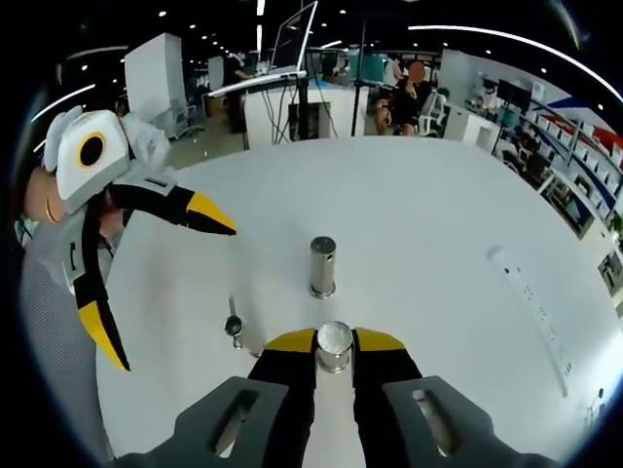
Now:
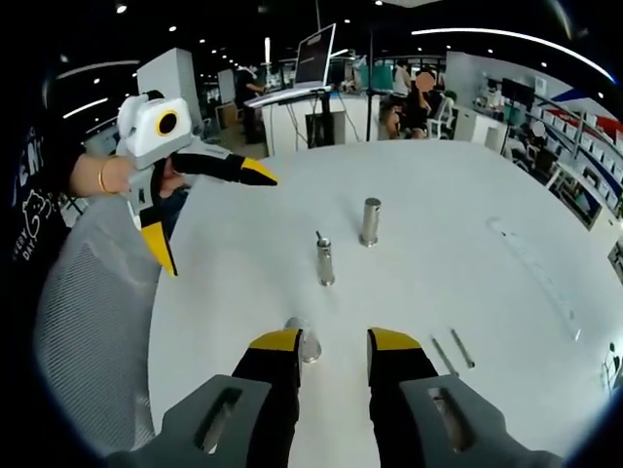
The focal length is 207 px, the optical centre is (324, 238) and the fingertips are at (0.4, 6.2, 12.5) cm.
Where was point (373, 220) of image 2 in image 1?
[326, 271]
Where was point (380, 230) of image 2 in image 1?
[338, 274]
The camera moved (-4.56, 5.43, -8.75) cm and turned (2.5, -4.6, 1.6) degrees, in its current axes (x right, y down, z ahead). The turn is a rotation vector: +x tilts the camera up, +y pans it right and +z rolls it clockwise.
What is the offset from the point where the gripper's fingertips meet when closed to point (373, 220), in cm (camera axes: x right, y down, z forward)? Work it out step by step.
Match in image 1: (326, 271)
Lens distortion: small
With the camera's turn undone = (326, 271) rotated by (-2.5, 4.6, -1.6) degrees = (344, 280)
Shift in y = 280 - 220 = 60 px
Pixels from centre = 280 - 238 = 42 px
Depth = (focal length * move down - pixels from centre * move ahead) / shift = (207 * 5.43 - 42 * (-8.75)) / 60 = (1124.01 - (-367.5)) / 60 = 1491.51 / 60 = 24.9 cm
Right of the camera = (x - centre x) * depth / focal length = (373 - 324) * 24.9 / 207 = 5.9 cm
Down from the camera = (y - centre y) * depth / focal length = (220 - 238) * 24.9 / 207 = -2.2 cm
From the fingertips = (right, down, depth) - fingertips = (5.9, -2.2, 24.9) - (0.4, 6.2, 12.5) = (5.5, -8.4, 12.4) cm
Would the fingertips close on that exact spot? no
